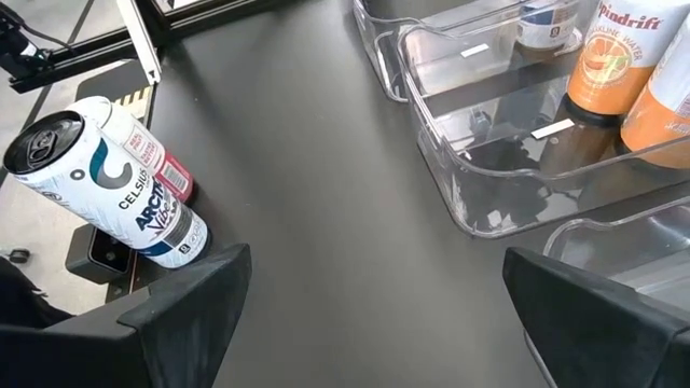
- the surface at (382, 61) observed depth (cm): 39.0
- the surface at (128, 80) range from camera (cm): 56.1
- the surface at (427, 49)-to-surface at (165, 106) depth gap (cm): 16.4
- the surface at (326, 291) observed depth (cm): 30.0
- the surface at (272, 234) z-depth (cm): 34.3
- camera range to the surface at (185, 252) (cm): 32.4
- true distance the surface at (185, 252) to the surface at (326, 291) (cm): 13.7
